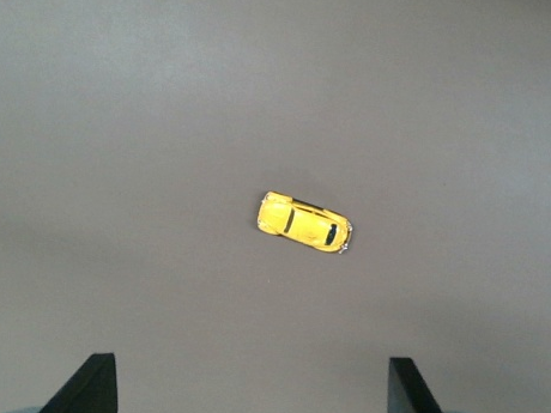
Forward distance along the tool axis, fingertips to the yellow beetle car at [322, 229]?
Answer:
~35.5cm
Identify whether the yellow beetle car at [322, 229] is left or right of the gripper in the image.
Answer:
Right
